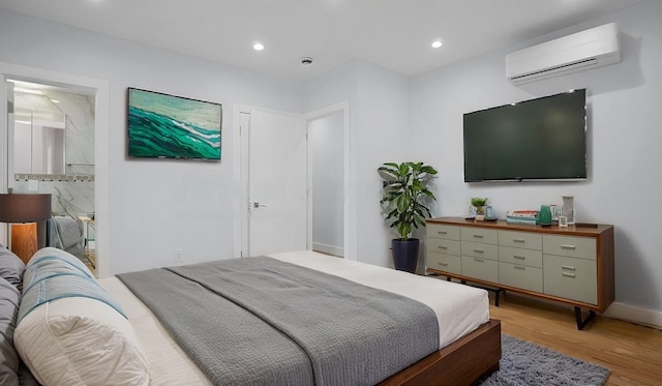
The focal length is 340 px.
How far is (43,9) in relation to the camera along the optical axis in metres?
2.75

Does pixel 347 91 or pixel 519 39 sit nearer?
pixel 519 39

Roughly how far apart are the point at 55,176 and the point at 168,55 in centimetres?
316

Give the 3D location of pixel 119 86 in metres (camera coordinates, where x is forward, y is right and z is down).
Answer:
(3.28, -2.06, -1.04)

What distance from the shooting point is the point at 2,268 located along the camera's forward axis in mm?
1467

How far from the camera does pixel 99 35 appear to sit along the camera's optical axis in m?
3.18

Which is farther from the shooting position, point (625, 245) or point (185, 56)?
point (185, 56)

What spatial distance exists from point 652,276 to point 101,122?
4.92 meters

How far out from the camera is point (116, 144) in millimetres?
3264

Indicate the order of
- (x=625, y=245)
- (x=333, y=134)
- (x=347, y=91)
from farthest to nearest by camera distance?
(x=333, y=134) → (x=347, y=91) → (x=625, y=245)

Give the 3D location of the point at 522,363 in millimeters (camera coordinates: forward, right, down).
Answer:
(2029, 1157, 1029)

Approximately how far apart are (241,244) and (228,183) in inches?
29.3

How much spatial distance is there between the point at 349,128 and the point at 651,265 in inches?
116

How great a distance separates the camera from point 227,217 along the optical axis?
12.9ft

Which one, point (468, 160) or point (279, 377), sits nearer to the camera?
point (279, 377)

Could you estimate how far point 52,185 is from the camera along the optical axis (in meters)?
5.11

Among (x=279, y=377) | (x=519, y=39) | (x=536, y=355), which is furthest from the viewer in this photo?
(x=519, y=39)

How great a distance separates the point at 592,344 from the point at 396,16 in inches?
115

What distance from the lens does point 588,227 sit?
9.08 feet

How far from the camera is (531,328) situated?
262 cm

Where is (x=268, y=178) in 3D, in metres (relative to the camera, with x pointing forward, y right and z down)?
(4.23, -0.79, -0.18)

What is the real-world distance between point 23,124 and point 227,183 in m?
3.60

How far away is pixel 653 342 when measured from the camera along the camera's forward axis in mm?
2359
